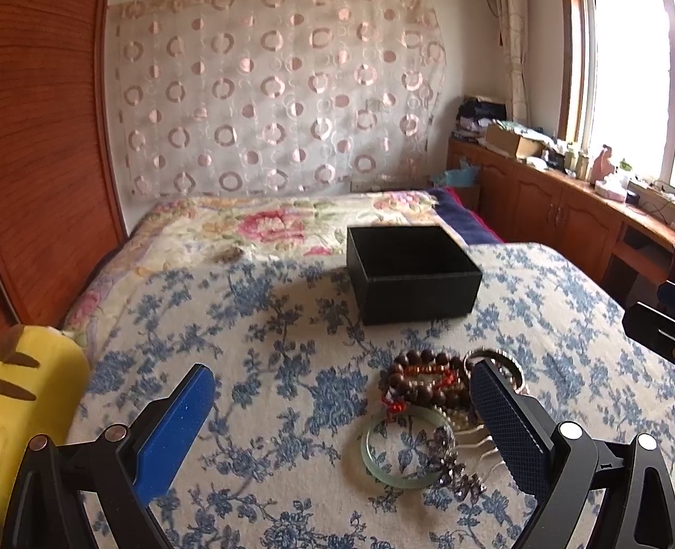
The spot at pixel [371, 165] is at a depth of 2.152 m.
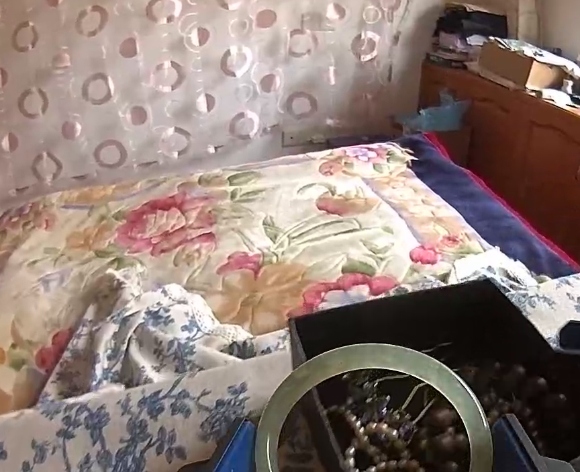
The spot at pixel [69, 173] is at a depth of 1.788 m.
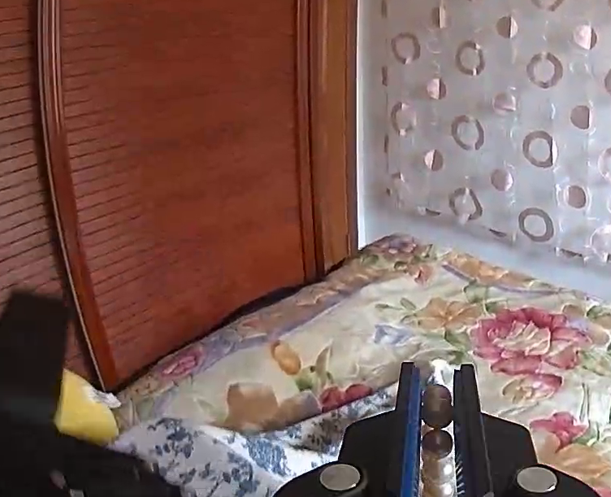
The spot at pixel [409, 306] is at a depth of 1.235 m.
